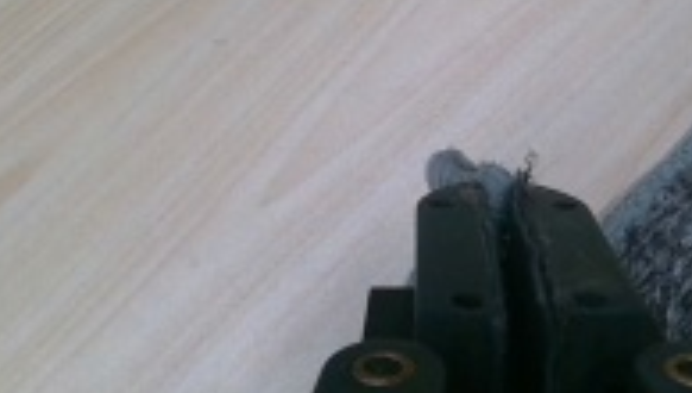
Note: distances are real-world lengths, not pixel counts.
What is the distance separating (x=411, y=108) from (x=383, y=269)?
0.040 metres

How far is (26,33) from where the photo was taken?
0.228 metres

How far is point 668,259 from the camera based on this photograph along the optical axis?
0.522 ft

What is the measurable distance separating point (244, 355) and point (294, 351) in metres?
0.012

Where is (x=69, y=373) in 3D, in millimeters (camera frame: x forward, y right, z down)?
(189, -64, 42)

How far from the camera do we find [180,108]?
206 mm

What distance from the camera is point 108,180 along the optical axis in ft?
0.670

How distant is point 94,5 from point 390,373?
0.182 m

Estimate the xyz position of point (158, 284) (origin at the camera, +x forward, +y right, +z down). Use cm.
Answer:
(19.0, -4.4, 2.1)

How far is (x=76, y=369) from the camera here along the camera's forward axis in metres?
0.189

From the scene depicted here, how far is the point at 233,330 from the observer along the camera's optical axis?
18.1cm

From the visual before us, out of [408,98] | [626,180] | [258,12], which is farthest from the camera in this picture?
[258,12]

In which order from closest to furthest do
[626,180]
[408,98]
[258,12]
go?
[626,180] → [408,98] → [258,12]

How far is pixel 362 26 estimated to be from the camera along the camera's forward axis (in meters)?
0.200

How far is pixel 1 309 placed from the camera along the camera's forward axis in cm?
20.0

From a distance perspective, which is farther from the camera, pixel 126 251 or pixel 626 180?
pixel 126 251

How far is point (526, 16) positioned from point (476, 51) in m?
0.015

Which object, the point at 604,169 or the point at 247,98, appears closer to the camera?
the point at 604,169

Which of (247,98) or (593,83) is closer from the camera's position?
(593,83)

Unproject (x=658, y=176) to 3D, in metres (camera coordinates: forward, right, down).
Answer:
(0.166, 0.069, -0.004)

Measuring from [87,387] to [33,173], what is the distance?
60 millimetres

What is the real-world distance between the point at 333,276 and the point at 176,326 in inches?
1.53

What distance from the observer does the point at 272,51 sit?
205mm
